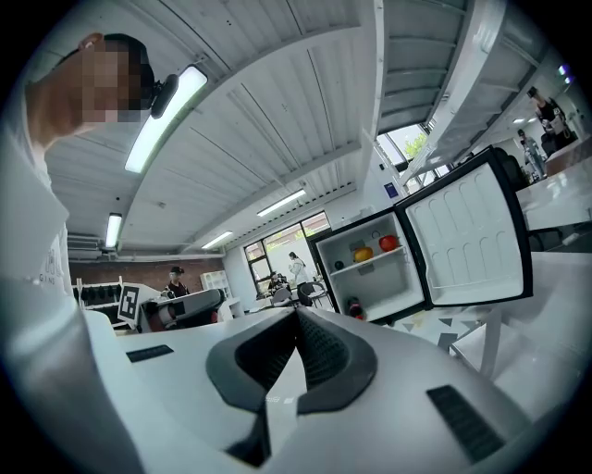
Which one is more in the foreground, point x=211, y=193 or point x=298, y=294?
point x=211, y=193
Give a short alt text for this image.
Gripper facing an open mini fridge indoors
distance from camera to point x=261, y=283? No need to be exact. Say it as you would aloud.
four hundred thirty-six centimetres
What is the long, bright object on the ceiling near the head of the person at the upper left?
A strip light
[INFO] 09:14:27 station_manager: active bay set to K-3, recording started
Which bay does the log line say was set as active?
The active bay was set to K-3.
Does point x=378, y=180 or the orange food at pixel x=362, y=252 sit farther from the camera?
point x=378, y=180
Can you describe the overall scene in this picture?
A fisheye view shows a dark-tipped gripper in a bright room with a white ribbed ceiling and strip lights. A small fridge stands open with a few colorful items inside. A person leans in at the left, and other people are in the background.
